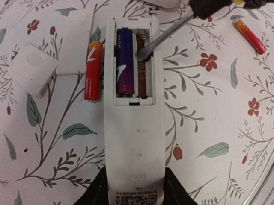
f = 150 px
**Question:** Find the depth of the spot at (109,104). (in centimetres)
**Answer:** about 8.0 cm

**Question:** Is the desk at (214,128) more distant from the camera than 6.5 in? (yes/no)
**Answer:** no

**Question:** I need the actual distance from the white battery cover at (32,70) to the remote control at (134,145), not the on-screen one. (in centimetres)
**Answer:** about 9.8 cm

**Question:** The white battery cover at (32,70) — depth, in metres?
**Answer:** about 0.096 m

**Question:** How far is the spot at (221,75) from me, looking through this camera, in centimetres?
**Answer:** about 10.8 cm

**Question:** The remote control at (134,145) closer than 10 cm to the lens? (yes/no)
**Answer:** yes

